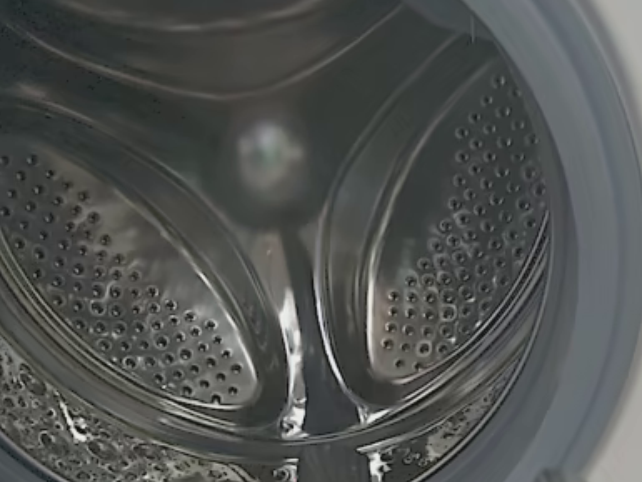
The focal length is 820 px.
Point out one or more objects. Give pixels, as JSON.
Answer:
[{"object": "steel drum", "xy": [227, 237]}]

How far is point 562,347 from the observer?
32.1 cm

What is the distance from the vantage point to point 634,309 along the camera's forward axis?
31.4 cm

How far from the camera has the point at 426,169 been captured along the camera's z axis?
680 millimetres

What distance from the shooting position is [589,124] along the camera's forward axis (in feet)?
0.948

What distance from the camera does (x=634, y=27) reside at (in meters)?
0.286

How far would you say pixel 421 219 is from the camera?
689 millimetres

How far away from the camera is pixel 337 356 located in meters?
0.703
